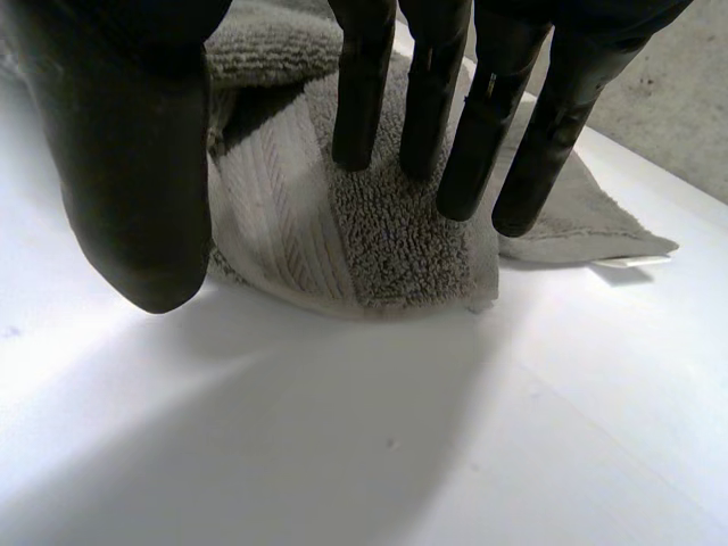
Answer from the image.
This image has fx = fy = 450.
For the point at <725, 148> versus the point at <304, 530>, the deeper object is the point at <725, 148>.
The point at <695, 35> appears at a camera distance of 510 millimeters.
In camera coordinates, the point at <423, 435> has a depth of 135 millimeters.
